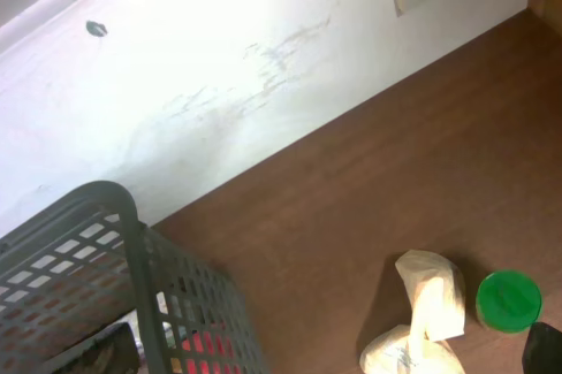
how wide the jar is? 0.068 m
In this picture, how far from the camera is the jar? 0.408 m
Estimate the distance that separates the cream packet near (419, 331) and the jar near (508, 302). 0.104 m
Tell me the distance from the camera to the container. 0.408 m
